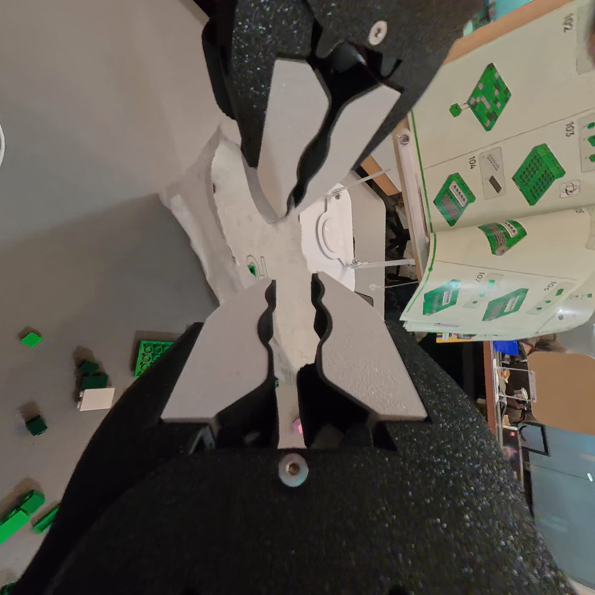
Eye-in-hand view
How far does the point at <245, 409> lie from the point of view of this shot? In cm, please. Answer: 6.8 cm.
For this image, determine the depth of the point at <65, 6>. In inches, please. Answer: 7.9 in.
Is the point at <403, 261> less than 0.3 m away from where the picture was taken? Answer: No.
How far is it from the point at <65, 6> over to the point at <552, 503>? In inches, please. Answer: 173.4 in.
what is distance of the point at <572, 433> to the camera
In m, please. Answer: 2.582 m.
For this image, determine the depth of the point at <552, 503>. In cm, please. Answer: 259.5 cm.
